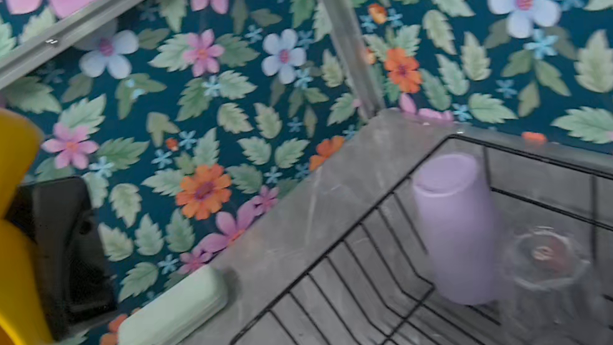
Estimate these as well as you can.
If the goal is to get the lilac tumbler nearer the photo's vertical midline, should I tap its right or left side?
Answer: right
A person stands in front of the camera, facing it. Which of their hands, left or right, is farther from the lilac tumbler?
Answer: right
